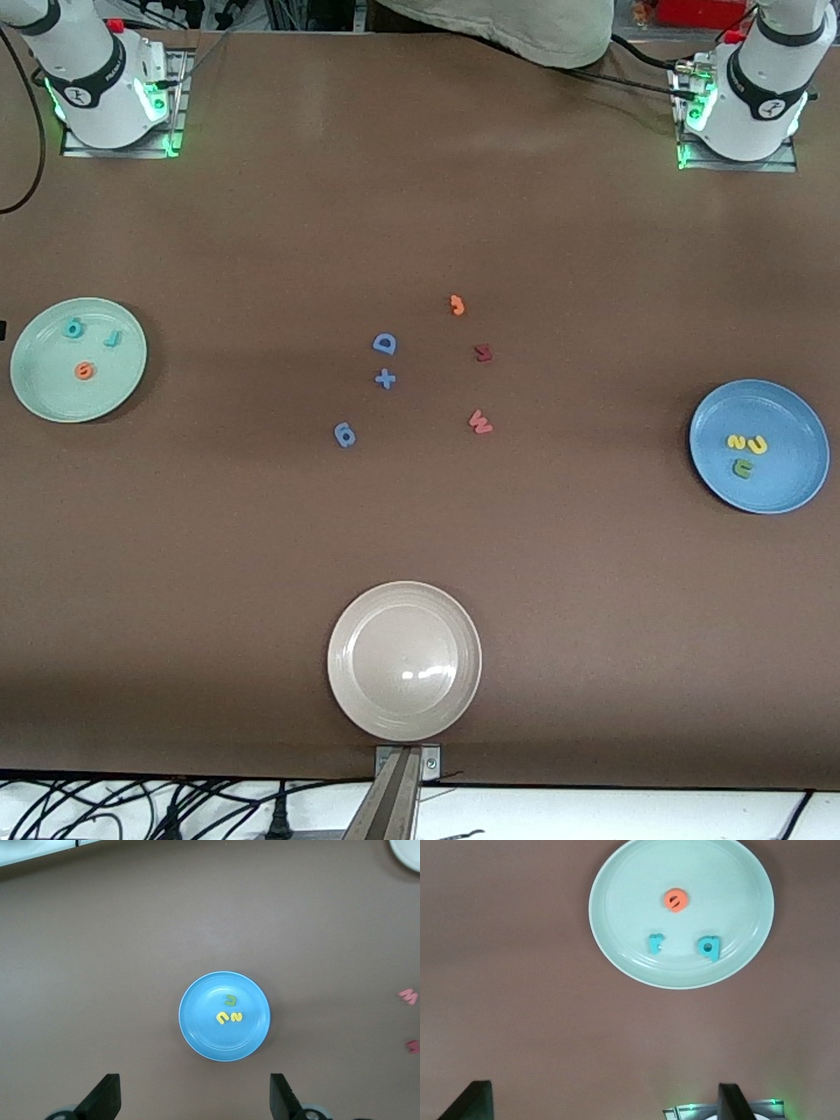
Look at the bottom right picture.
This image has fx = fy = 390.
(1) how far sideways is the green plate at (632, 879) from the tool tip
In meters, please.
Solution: Probably 0.011 meters to the right.
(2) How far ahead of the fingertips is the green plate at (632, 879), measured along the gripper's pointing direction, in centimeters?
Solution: 27.3 centimeters along the approach axis.
